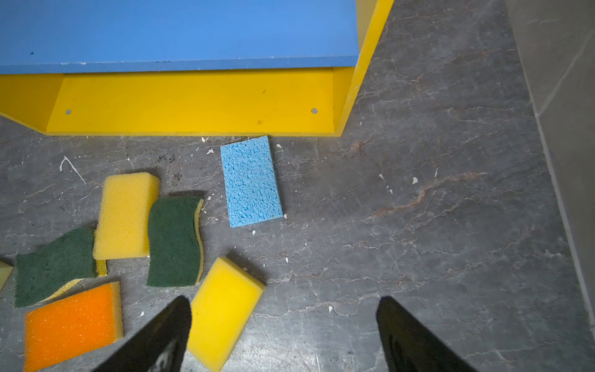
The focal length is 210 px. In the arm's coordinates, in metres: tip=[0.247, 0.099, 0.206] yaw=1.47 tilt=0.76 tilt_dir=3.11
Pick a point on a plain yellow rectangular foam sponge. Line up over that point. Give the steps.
Plain yellow rectangular foam sponge: at (230, 292)
Going straight down, the gripper lands at: (292, 270)
Offset right in the image ≈ -0.075 m
Offset up in the image ≈ -0.022 m
Image right, in the arm's axes = (cos(yaw), sin(yaw)) = (cos(1.47), sin(1.47)) = (0.101, 0.995)
Image up, in the arm's axes = (-sin(yaw), cos(yaw)) = (-0.995, 0.101)
Move = offset right × image right + offset up × image up = -0.075 × (0.101, 0.995) + (-0.022) × (-0.995, 0.101) = (0.014, -0.077) m
Target = tip + move = (0.247, 0.099) + (0.014, -0.077) = (0.261, 0.022) m
Length of the move = √(0.014² + (-0.077)²) = 0.078 m
Lined up already (within 0.02 m)? 0.078 ≥ 0.02, so no
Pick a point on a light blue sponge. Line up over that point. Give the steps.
Light blue sponge: at (251, 182)
Going straight down, the gripper lands at: (292, 270)
Offset right in the image ≈ -0.058 m
Offset up in the image ≈ 0.114 m
Image right, in the arm's axes = (cos(yaw), sin(yaw)) = (cos(1.47), sin(1.47)) = (0.101, 0.995)
Image up, in the arm's axes = (-sin(yaw), cos(yaw)) = (-0.995, 0.101)
Move = offset right × image right + offset up × image up = -0.058 × (0.101, 0.995) + 0.114 × (-0.995, 0.101) = (-0.119, -0.046) m
Target = tip + move = (0.247, 0.099) + (-0.119, -0.046) = (0.128, 0.053) m
Length of the move = √((-0.119)² + (-0.046)²) = 0.128 m
Lined up already (within 0.02 m)? 0.128 ≥ 0.02, so no
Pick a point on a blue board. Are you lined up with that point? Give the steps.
Blue board: at (59, 35)
Going straight down, the gripper lands at: (292, 270)
Offset right in the image ≈ -0.244 m
Offset up in the image ≈ 0.235 m
Image right, in the arm's axes = (cos(yaw), sin(yaw)) = (cos(1.47), sin(1.47)) = (0.101, 0.995)
Image up, in the arm's axes = (-sin(yaw), cos(yaw)) = (-0.995, 0.101)
Move = offset right × image right + offset up × image up = -0.244 × (0.101, 0.995) + 0.235 × (-0.995, 0.101) = (-0.258, -0.219) m
Target = tip + move = (0.247, 0.099) + (-0.258, -0.219) = (-0.011, -0.120) m
Length of the move = √((-0.258)² + (-0.219)²) = 0.338 m
Lined up (within 0.02 m)? 0.338 ≥ 0.02, so no
